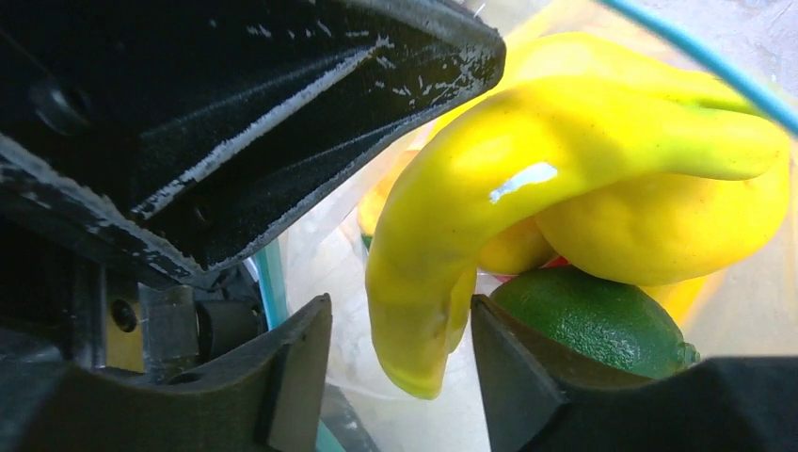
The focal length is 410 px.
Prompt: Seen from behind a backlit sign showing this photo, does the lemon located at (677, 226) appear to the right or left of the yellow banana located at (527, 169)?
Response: left

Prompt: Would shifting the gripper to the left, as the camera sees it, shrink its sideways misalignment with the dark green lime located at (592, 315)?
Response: no

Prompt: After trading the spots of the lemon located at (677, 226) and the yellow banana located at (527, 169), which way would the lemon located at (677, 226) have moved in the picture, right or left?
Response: left

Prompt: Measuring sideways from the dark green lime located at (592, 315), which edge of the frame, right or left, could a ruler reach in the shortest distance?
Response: right

